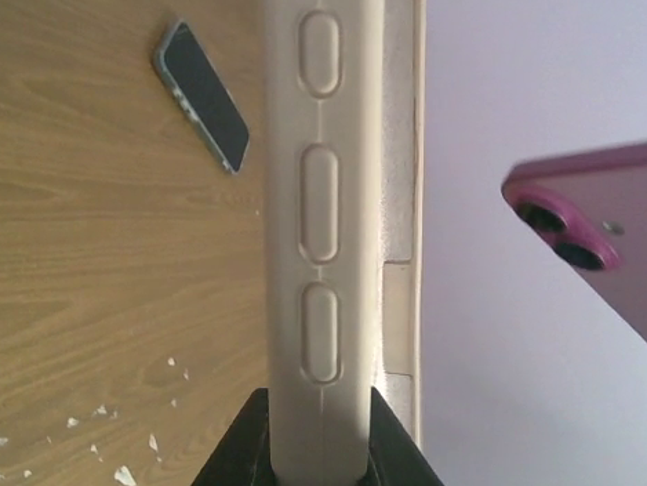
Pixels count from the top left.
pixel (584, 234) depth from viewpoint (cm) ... 15
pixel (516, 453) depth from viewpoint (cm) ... 74
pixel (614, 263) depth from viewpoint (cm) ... 16
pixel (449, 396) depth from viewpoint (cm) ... 77
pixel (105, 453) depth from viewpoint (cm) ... 35
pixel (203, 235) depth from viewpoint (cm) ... 50
